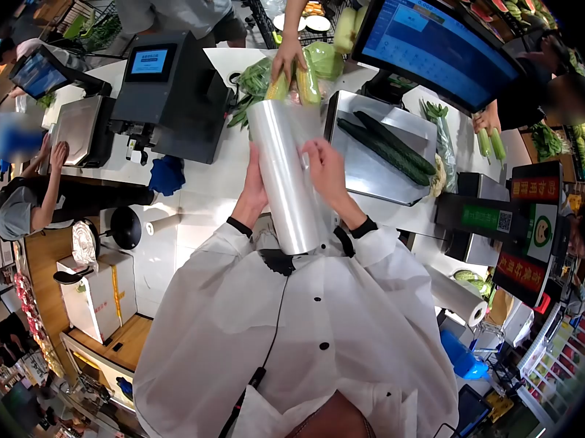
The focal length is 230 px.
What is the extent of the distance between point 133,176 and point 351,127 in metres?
0.817

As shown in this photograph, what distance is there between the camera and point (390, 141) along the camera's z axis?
560mm

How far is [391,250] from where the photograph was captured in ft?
1.257

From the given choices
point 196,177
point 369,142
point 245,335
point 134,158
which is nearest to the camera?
point 245,335

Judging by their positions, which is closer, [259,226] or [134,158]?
[134,158]

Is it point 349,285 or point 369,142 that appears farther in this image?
point 369,142

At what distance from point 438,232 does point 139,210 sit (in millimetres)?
1952

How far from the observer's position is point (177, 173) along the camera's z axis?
713 millimetres

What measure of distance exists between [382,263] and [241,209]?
305mm

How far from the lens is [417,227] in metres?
0.802

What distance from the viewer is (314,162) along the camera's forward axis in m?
0.405

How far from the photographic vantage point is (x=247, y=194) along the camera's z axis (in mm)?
461

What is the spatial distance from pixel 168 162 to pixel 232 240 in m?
0.488

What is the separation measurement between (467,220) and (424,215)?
20.5 centimetres

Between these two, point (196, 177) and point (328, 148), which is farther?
point (196, 177)

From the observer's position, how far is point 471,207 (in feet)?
1.892

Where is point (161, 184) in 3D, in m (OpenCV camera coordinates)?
(-0.477, -0.131, 0.714)

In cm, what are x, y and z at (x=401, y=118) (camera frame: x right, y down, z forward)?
(34.2, -31.3, 58.9)

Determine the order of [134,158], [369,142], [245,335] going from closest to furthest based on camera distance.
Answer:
[245,335]
[134,158]
[369,142]

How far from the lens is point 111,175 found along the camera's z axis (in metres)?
0.716

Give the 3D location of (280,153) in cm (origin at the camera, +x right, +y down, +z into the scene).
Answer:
(-2.2, -12.6, 41.9)

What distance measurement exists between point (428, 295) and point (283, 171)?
360 millimetres

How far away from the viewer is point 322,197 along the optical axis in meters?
0.408
